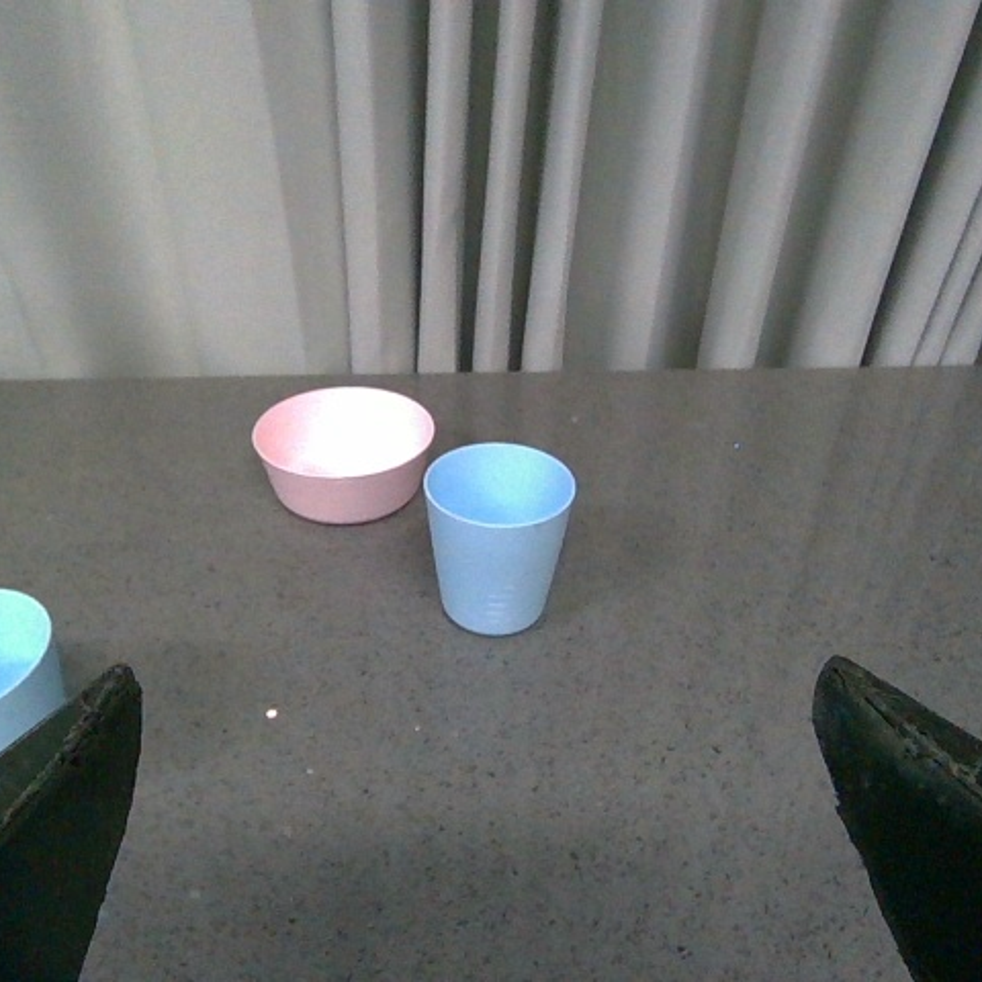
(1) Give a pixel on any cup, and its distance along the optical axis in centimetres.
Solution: (x=500, y=532), 38.7 centimeters
